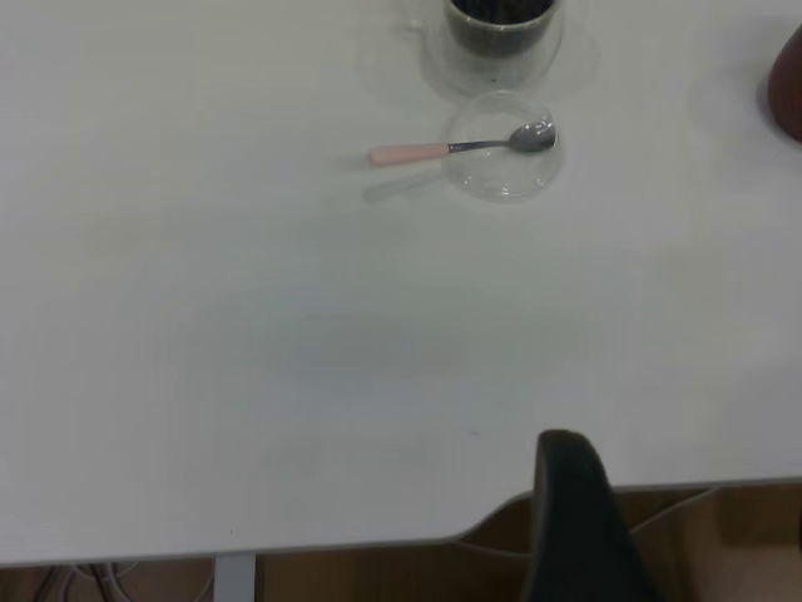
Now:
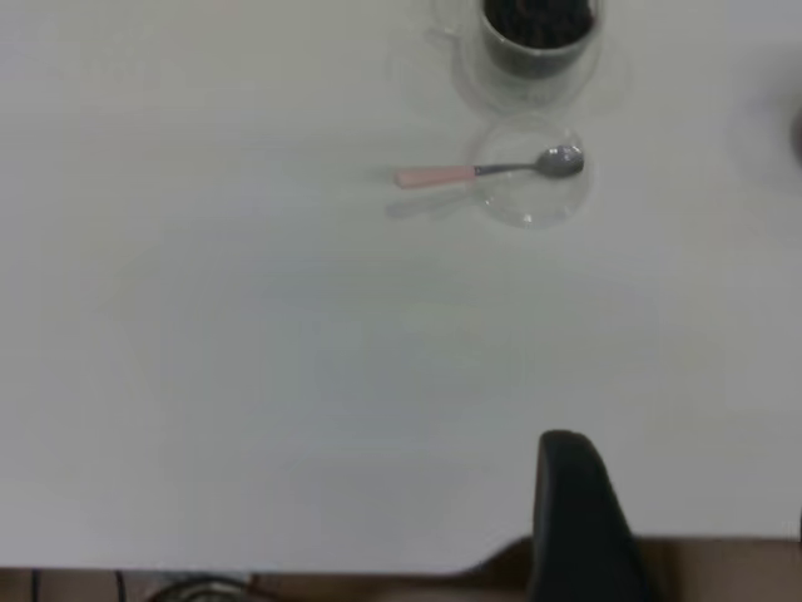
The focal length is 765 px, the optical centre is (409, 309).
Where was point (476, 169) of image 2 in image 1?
[450, 147]
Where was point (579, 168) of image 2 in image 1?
[551, 143]
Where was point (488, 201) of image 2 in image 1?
[463, 179]
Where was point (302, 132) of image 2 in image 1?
[277, 124]
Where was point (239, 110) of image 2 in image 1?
[214, 107]
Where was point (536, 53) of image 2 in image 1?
[501, 28]
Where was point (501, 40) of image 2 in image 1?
[467, 19]
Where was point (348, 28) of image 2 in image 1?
[318, 26]
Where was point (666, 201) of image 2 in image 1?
[638, 169]
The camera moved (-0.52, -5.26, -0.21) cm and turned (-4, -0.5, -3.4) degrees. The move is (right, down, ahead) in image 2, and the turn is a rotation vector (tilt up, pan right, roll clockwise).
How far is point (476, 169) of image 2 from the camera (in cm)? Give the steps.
Same point in image 1: (450, 147)
Lens distortion: small
Without the rotation = (450, 147) rotated by (4, 0.5, 3.4) degrees = (469, 93)
Disparity in y = 93 - 169 = -76 px
Pixels from centre = 93 - 309 = -216 px
Depth = (focal length · move down - pixels from centre · move ahead) / disparity = (765 · (-5.26) - (-216) · (-0.21)) / (-76) = (-4023.9 - 45.36) / (-76) = -4069.26 / (-76) = 53.5 cm
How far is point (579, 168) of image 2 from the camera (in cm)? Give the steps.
Same point in image 1: (551, 143)
Lens distortion: small
Without the rotation = (551, 143) rotated by (4, 0.5, 3.4) degrees = (572, 95)
Disparity in y = 95 - 168 = -73 px
Pixels from centre = 95 - 309 = -214 px
Depth = (focal length · move down - pixels from centre · move ahead) / disparity = (765 · (-5.26) - (-214) · (-0.21)) / (-73) = (-4023.9 - 44.94) / (-73) = -4068.84 / (-73) = 55.7 cm
